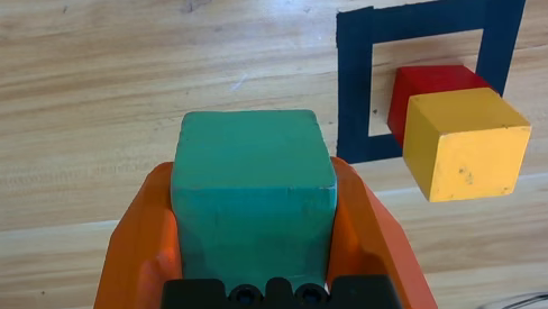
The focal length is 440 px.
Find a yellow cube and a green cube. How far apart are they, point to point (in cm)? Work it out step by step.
Yellow cube: pixel (465, 136), depth: about 19.4 cm
Green cube: pixel (253, 192), depth: about 10.6 cm
Gap across the image: about 10.2 cm
Depth gap = 19.4 - 10.6 = 8.8 cm
Straight-line distance = sqrt(gap across the image^2 + depth gap^2) = sqrt(10.2^2 + 8.8^2) = 13.5 cm
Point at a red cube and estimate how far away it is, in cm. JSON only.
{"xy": [413, 80], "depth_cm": 24.6}
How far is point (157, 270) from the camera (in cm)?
9.7
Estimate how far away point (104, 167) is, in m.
0.30
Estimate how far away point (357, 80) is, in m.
0.27
